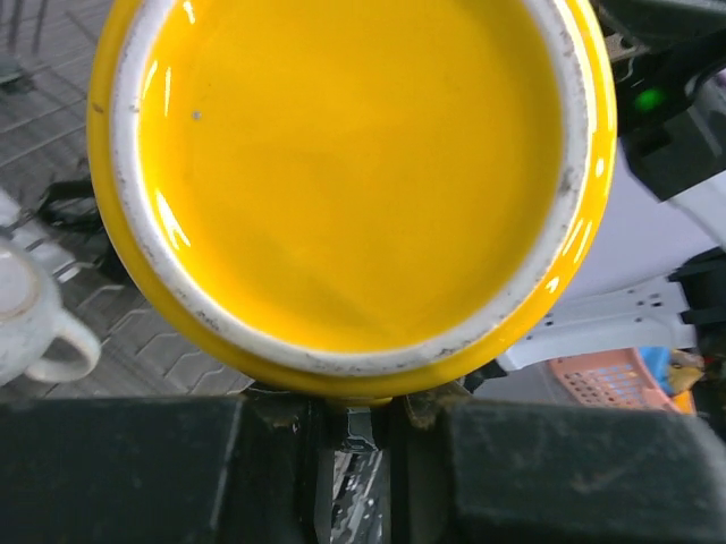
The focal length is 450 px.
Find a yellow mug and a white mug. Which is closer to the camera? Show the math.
Yellow mug: pixel (352, 192), depth: about 6.7 cm
White mug: pixel (34, 316), depth: about 25.1 cm
Compare the depths: 6.7 < 25.1
Closer: yellow mug
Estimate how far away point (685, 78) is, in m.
0.237
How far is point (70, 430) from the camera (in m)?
0.033
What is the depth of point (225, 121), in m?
0.067
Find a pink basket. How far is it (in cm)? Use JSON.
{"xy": [608, 379], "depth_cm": 87.7}
